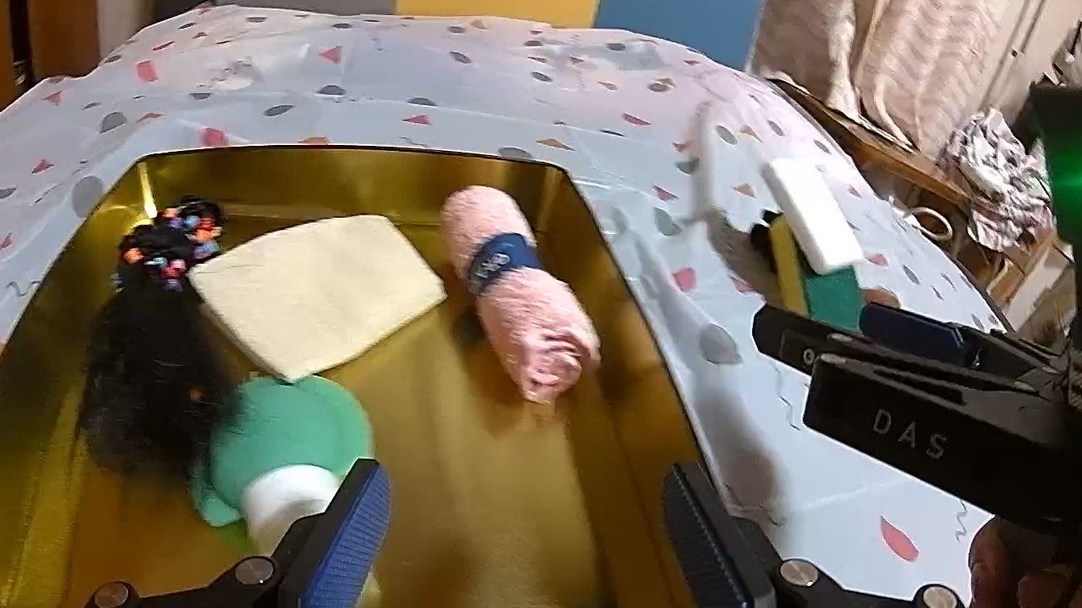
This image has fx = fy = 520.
### Checking: how far is the green-yellow scrub sponge near (826,292) from my camera right now? Roughly is fine. Tell me briefly.
Approximately 35 centimeters.

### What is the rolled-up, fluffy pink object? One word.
Towel

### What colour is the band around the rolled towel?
The band is dark blue.

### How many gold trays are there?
There is one gold tray.

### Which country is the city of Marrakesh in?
Marrakesh is in Morocco.

### To pick up the rolled pink towel near (519,295), how wide is it across? Roughly is fine. Tell me briefly.
About 4 centimeters, judging by the image.

